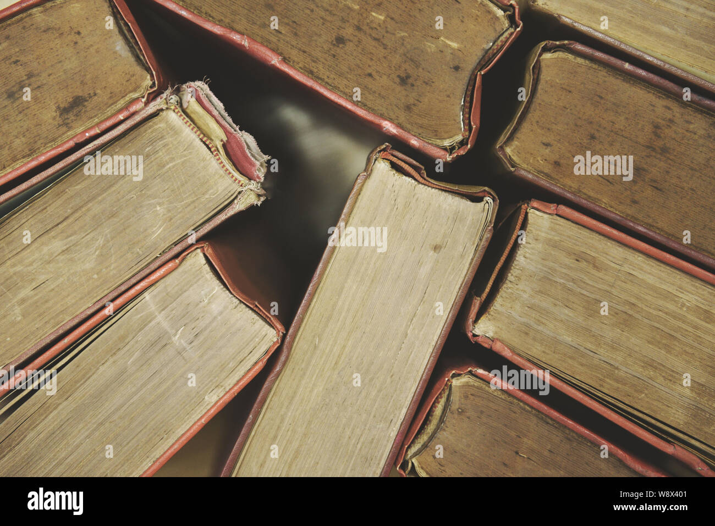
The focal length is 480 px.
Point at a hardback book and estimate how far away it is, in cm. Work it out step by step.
Pixel: (367, 324)
Endpoints: (292, 473), (441, 184)
Size in pixels = √((441 - 292)² + (473 - 184)²) = 325 px
Real size ≈ 13.5 cm
Depth = focal length × real size / size in pixels = 480 × 13.5 / 325 = 19.9 cm
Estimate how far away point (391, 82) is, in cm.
19.6
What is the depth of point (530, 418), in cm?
19.8
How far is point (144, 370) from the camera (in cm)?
19.3
